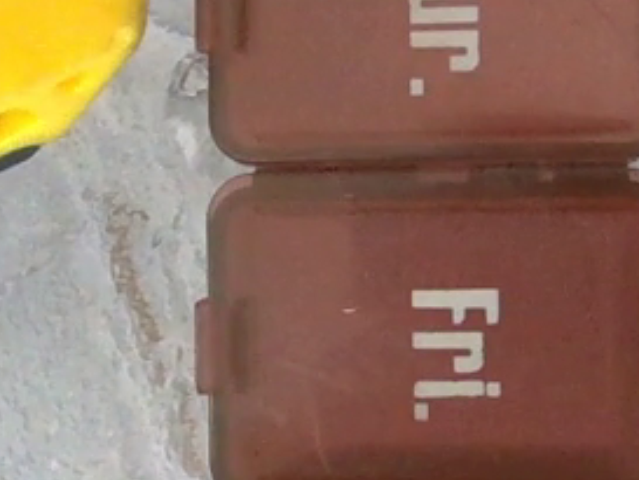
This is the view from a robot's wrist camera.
Query: How far does the camera sit from the spot at (71, 106) in inches? Return JSON.
Result: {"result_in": 5.1}
Query: Find the distance between the spot at (69, 249) and the spot at (537, 172). Answer in inches. Return JSON.
Result: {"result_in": 12.0}
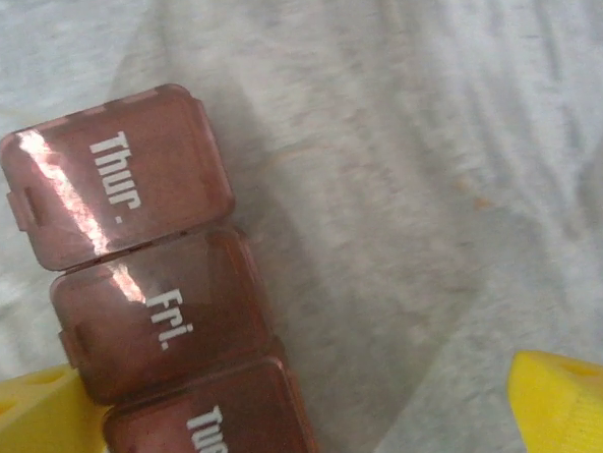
Query: How far does the camera sit from the spot at (522, 14) in inches? Return JSON.
Result: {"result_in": 4.0}
Query: Find the distance between the spot at (94, 159) and the spot at (285, 452). Answer in inches. Return JSON.
Result: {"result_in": 2.9}
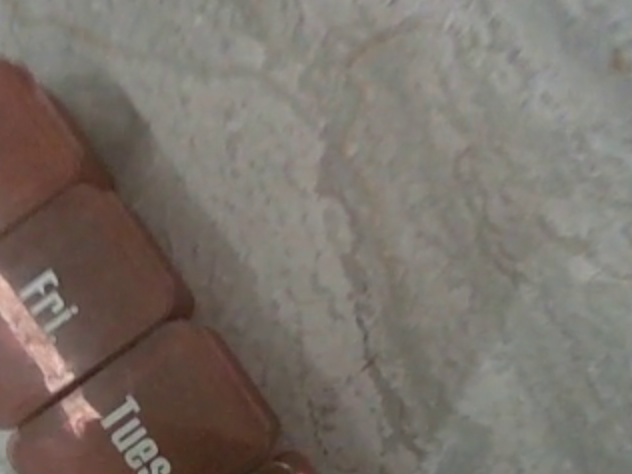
Query: How far does the camera sit from the spot at (229, 271) in inches? Return JSON.
Result: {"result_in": 6.1}
Query: Find the distance between the spot at (259, 219) and the spot at (229, 271). Answer in inches. Return JSON.
Result: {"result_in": 0.5}
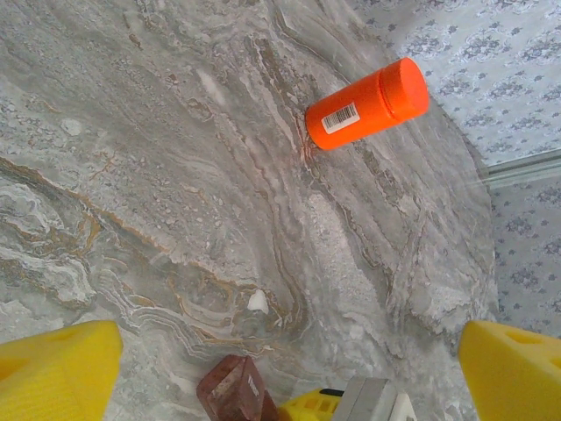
Query: How far does the camera sit from the spot at (424, 231) in inches? Return JSON.
Result: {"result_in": 19.7}
Query: Find the distance between the spot at (206, 308) and the spot at (418, 26). Answer in inches. Return JSON.
Result: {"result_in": 19.7}
